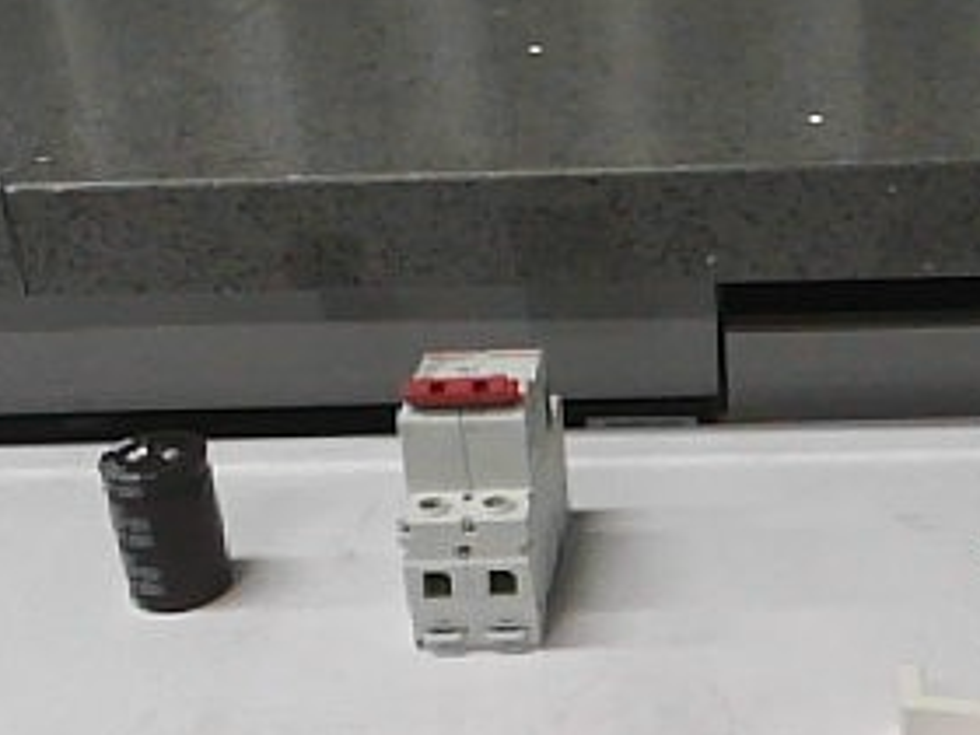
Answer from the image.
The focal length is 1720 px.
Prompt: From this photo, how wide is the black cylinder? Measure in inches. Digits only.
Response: 1.1

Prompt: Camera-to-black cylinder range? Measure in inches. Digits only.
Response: 19.2

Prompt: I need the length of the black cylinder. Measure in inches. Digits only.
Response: 2.0

